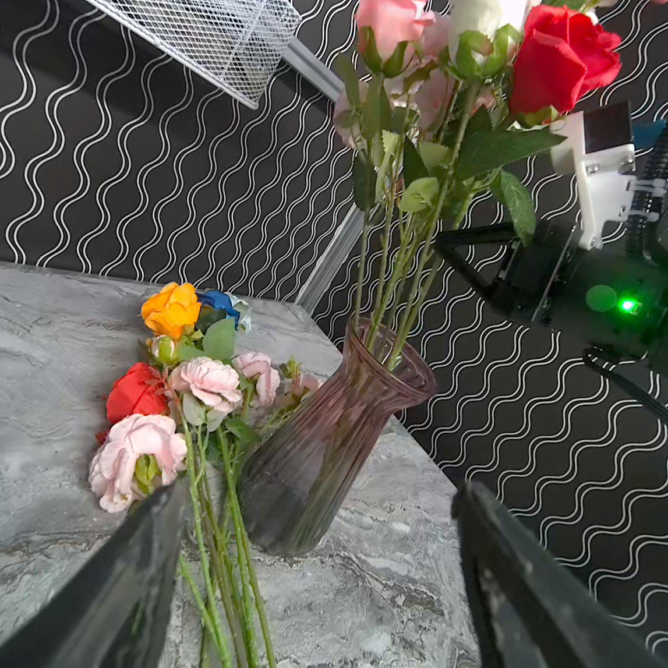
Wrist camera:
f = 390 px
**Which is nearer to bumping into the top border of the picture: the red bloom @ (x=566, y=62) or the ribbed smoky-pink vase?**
the red bloom

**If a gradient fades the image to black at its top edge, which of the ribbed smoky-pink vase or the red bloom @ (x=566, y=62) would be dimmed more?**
the red bloom

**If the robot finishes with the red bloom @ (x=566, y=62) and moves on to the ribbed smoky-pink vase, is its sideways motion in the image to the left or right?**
left

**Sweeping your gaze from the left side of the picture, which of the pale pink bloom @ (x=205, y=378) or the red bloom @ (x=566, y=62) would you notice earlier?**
the pale pink bloom

